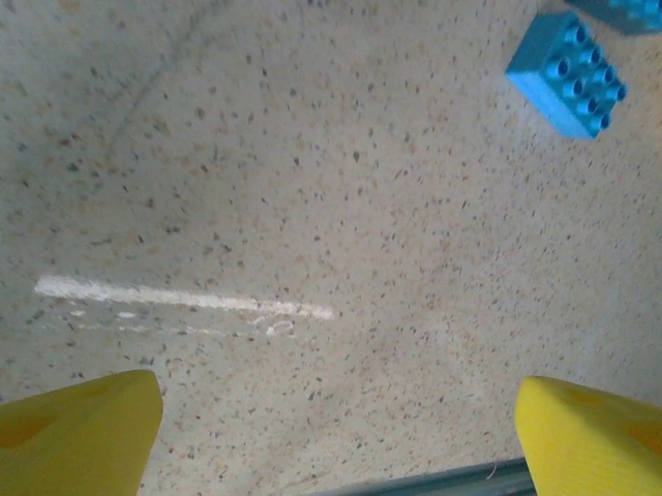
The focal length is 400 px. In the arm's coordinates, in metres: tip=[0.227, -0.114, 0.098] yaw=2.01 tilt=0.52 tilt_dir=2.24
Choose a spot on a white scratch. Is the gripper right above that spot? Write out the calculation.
White scratch: at (186, 301)
Going straight down, the gripper lands at: (233, 263)
Error right in the image ≈ -0.020 m
Error up in the image ≈ -0.013 m
Image right, in the arm's axes = (cos(yaw), sin(yaw)) = (cos(2.01), sin(2.01)) = (-0.425, 0.905)
Image up, in the arm's axes = (-sin(yaw), cos(yaw)) = (-0.905, -0.425)
Move = error right · image right + error up · image up = -0.020 · (-0.425, 0.905) + (-0.013) · (-0.905, -0.425) = (0.020, -0.013) m
Target = tip + move = (0.227, -0.114) + (0.020, -0.013) = (0.247, -0.127) m
Distance to move = √(0.020² + (-0.013)²) = 0.024 m
Lined up (within 0.02 m)? 0.024 ≥ 0.02, so no
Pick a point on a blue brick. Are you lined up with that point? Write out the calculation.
Blue brick: at (567, 74)
Going straight down, the gripper lands at: (233, 263)
Error right in the image ≈ 0.156 m
Error up in the image ≈ 0.075 m
Image right, in the arm's axes = (cos(yaw), sin(yaw)) = (cos(2.01), sin(2.01)) = (-0.425, 0.905)
Image up, in the arm's axes = (-sin(yaw), cos(yaw)) = (-0.905, -0.425)
Move = error right · image right + error up · image up = 0.156 · (-0.425, 0.905) + 0.075 · (-0.905, -0.425) = (-0.134, 0.109) m
Target = tip + move = (0.227, -0.114) + (-0.134, 0.109) = (0.093, -0.005) m
Distance to move = √((-0.134)² + 0.109²) = 0.173 m
Lined up (within 0.02 m)? 0.173 ≥ 0.02, so no
